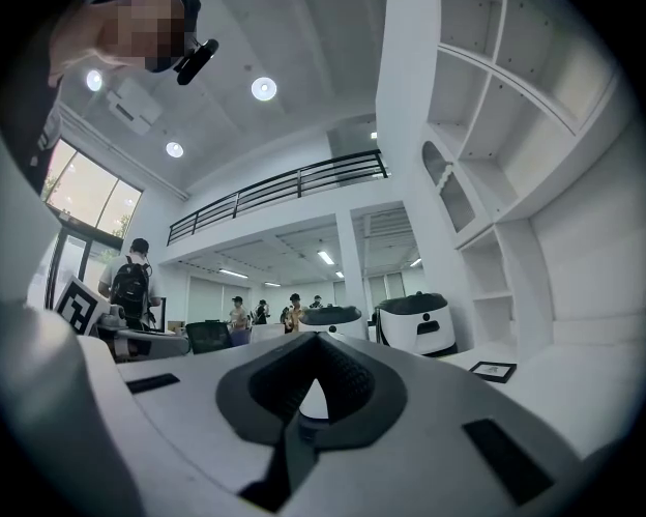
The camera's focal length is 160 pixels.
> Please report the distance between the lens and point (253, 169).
About 3.57 m
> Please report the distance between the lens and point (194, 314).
About 4.31 m
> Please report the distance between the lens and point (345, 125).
About 3.11 m
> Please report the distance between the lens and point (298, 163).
About 3.22 m
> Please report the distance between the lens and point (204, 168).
About 3.89 m
